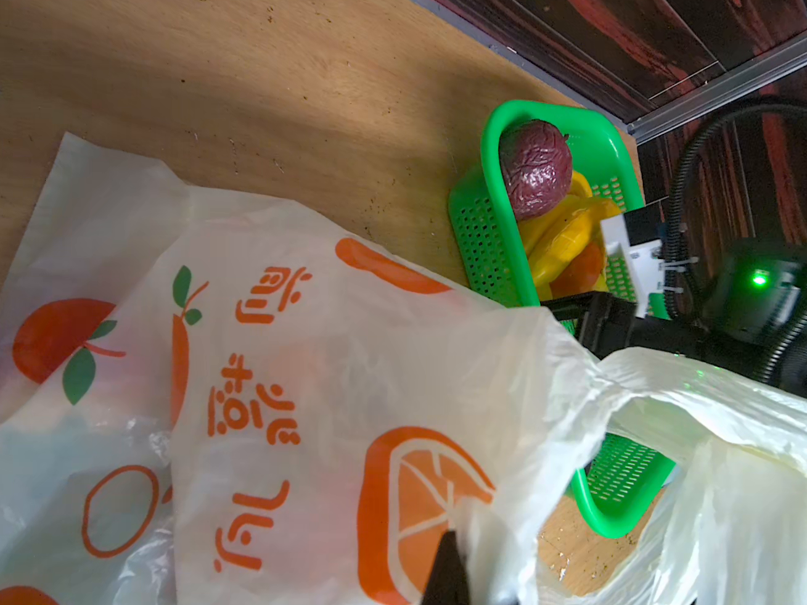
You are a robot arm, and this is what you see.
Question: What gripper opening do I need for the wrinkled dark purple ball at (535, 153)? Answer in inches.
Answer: 2

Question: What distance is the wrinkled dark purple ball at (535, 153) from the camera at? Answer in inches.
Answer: 13

